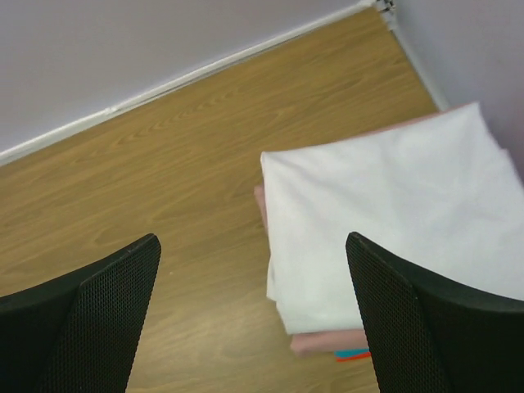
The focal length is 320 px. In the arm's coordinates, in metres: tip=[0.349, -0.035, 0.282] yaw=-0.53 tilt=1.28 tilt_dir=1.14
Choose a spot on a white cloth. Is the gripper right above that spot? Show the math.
White cloth: at (430, 188)
Spot straight below the gripper: (313, 286)
Offset right in the picture: about 0.118 m
Offset up in the picture: about 0.087 m
Picture right, in the arm's axes = (cos(yaw), sin(yaw)) = (cos(-0.53), sin(-0.53)) = (0.863, -0.506)
Picture up, in the arm's axes = (-sin(yaw), cos(yaw)) = (0.506, 0.863)
Move = offset right * picture right + offset up * picture up = 0.118 * (0.863, -0.506) + 0.087 * (0.506, 0.863) = (0.146, 0.015) m
Target = tip + move = (0.349, -0.035) + (0.146, 0.015) = (0.495, -0.020) m
Distance to move = sqrt(0.146^2 + 0.015^2) = 0.147 m
Lined up (within 0.02 m)? 0.147 >= 0.02, so no
